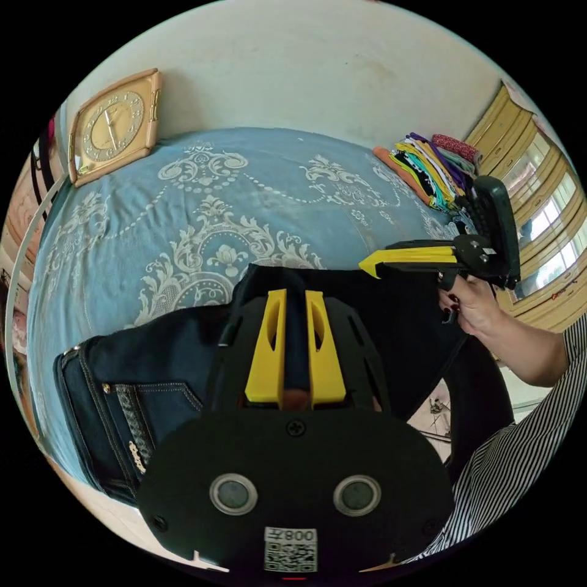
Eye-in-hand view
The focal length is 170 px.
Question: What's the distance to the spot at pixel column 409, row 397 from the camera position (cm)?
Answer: 21.1 centimeters

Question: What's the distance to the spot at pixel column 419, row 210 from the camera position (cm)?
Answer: 51.0 centimeters

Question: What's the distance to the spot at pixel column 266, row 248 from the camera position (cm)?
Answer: 27.0 centimeters

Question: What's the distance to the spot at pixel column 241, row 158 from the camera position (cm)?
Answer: 35.6 centimeters

